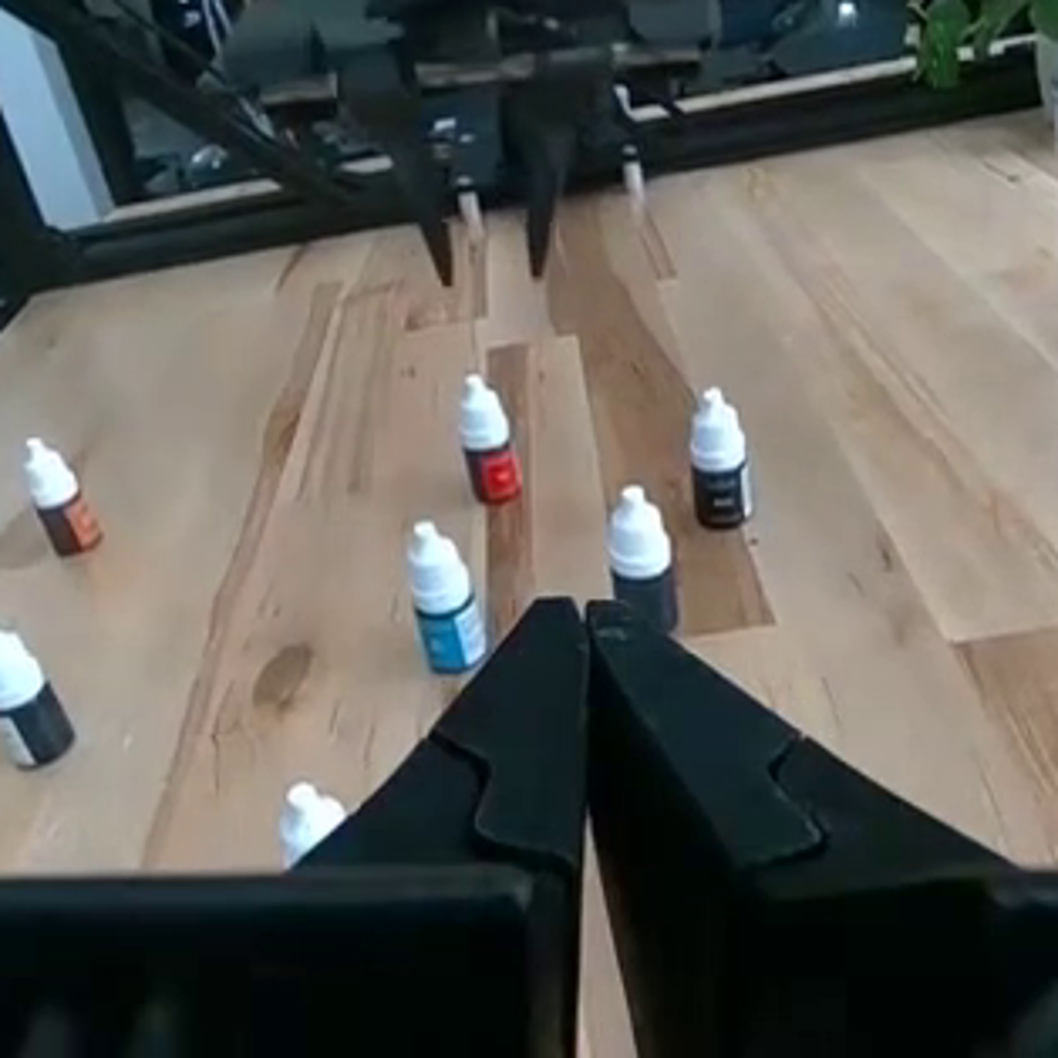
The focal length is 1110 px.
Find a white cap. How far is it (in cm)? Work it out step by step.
Location: (638, 520)
Endpoints: (638, 486), (638, 577)
Apparent span = 577 - 486 = 91 px
Actual span ≈ 2.6 cm
Depth = focal length * actual span / apparent span = 1110 * 2.6 / 91 = 31.7 cm
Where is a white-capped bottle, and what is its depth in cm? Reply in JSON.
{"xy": [443, 591], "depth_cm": 32.6}
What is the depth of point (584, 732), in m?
0.078
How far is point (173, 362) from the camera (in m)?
0.604
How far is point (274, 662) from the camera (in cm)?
36.0
